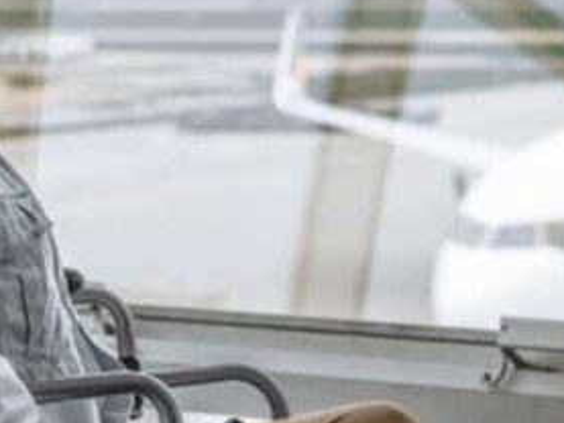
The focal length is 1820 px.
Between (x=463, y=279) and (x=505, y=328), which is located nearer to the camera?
(x=505, y=328)

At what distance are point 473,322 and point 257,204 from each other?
43.7 inches

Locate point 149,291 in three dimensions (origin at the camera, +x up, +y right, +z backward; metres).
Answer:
(-0.14, -0.23, -3.14)

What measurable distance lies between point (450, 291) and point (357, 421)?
1.42 meters

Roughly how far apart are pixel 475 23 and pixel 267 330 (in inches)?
52.5

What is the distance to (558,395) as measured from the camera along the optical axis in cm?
239

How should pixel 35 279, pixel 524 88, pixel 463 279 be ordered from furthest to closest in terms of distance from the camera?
1. pixel 524 88
2. pixel 463 279
3. pixel 35 279

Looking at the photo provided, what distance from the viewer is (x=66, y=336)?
1.69 m

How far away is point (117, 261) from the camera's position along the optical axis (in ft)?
10.7

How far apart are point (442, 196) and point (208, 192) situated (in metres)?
0.72

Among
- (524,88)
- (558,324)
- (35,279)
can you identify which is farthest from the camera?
(524,88)

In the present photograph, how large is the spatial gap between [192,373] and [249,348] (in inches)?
32.0

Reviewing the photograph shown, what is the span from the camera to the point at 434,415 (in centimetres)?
248

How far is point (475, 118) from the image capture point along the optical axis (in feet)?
13.2

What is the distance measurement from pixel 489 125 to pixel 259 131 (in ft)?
2.53

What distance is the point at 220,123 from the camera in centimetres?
348

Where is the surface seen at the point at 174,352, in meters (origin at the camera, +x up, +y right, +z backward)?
(-0.21, -0.16, -2.71)

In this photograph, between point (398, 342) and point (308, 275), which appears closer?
point (398, 342)

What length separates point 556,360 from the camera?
2.42m

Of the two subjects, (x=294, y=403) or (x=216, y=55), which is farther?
(x=216, y=55)

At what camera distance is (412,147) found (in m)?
4.04

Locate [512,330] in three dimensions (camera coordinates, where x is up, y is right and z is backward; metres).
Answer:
(-0.16, 0.31, -2.44)

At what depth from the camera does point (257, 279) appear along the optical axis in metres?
3.37
